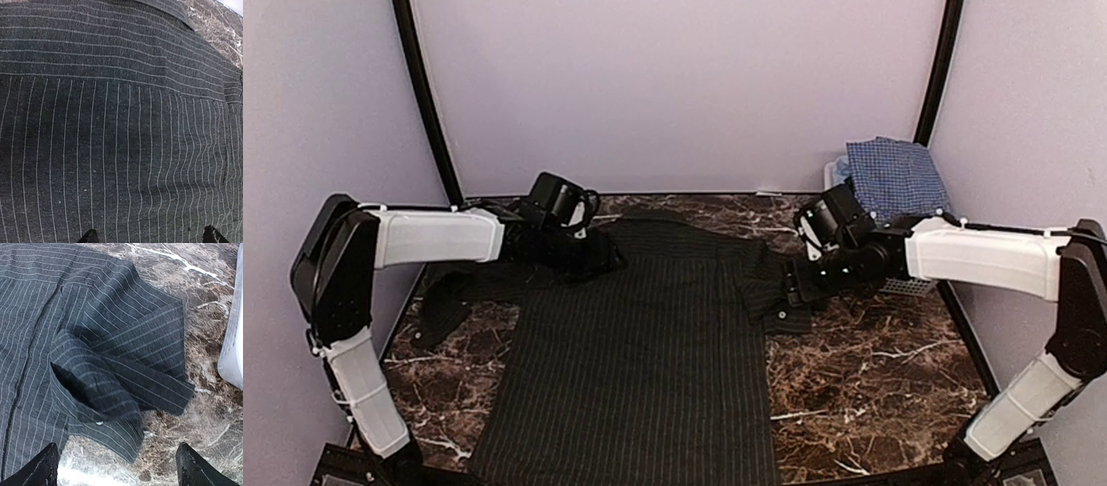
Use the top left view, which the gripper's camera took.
Operator: In this picture, how far from the camera is the black pinstriped long sleeve shirt at (112,124) (inches)? A rough figure will do. Digits only.
Robot: 7
Operator: If you want to line up with the black pinstriped long sleeve shirt at (112,124), is it a left or a right move?
Robot: left
